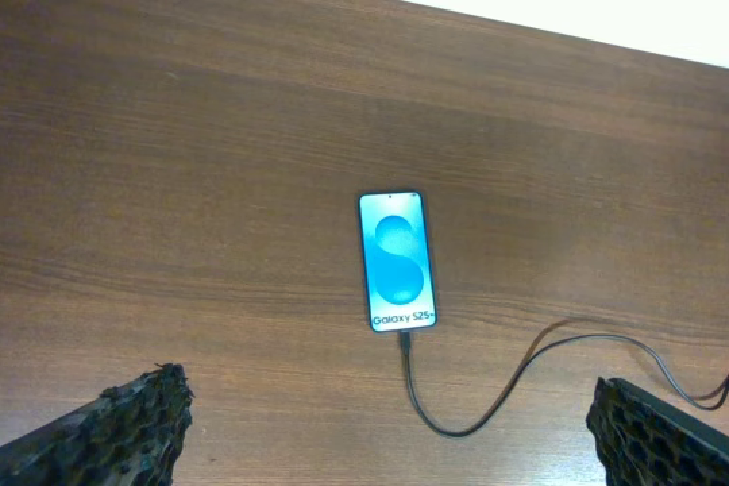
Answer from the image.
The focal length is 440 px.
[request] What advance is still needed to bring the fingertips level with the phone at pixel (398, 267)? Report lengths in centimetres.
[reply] 36.7 centimetres
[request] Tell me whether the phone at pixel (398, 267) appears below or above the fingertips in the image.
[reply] above
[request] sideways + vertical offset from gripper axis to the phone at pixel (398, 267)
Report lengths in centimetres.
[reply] right: 0.1 centimetres; down: 17.3 centimetres
